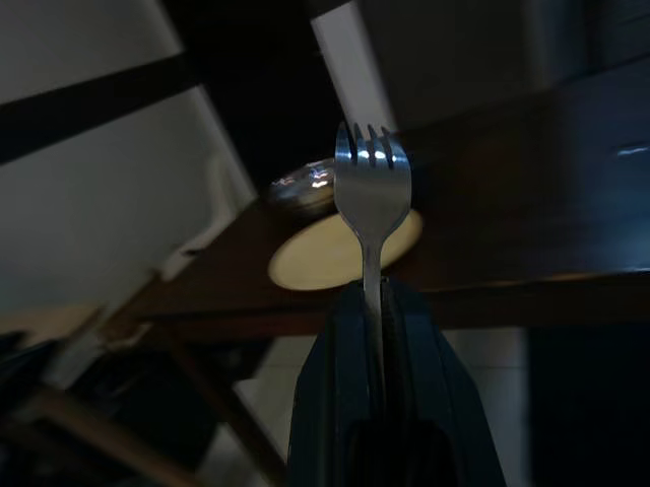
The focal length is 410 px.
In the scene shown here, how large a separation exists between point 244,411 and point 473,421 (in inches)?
30.48

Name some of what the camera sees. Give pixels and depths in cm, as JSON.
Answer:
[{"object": "fork", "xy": [372, 198], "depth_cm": 12.1}]

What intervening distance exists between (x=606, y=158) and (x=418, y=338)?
548 millimetres

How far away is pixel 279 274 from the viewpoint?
54.0cm

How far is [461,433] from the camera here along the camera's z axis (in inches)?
2.54

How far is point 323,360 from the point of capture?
7.9 centimetres

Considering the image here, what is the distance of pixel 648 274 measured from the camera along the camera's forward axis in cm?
31.9

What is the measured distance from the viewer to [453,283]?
39.4 centimetres

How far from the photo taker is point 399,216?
0.393 feet

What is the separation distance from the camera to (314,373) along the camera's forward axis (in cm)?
7.6

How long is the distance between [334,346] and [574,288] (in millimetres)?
341

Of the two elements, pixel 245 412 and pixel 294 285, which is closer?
pixel 294 285

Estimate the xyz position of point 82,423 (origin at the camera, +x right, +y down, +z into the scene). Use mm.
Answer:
(-454, 346, 767)

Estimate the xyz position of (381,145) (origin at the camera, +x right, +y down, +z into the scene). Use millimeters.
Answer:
(18, -30, 133)

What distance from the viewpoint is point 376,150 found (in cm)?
13.0

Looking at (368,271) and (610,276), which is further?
(610,276)

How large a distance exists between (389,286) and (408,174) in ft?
0.139
